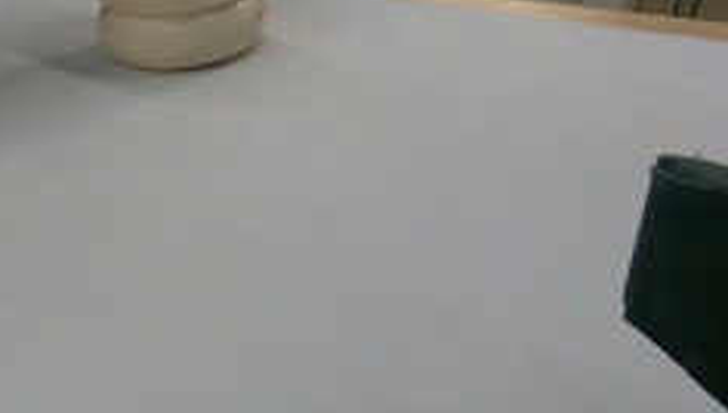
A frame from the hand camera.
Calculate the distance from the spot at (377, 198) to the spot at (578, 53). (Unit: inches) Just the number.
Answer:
7.3
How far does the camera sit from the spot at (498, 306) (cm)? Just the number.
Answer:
21.1
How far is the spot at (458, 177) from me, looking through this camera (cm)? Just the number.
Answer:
27.6
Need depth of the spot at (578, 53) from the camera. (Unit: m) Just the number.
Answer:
0.387
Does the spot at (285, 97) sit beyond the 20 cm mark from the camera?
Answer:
Yes.
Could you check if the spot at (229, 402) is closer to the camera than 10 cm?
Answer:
No.
